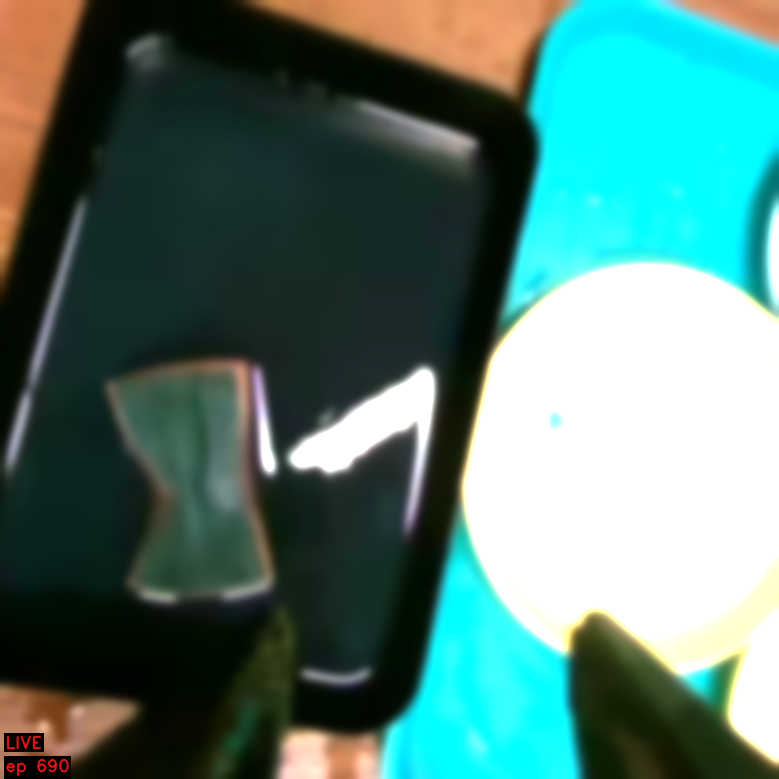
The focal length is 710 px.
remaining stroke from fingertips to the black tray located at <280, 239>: 24 cm
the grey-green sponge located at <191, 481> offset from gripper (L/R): left by 9 cm
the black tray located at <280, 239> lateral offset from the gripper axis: left by 7 cm
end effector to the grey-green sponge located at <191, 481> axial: 16 cm
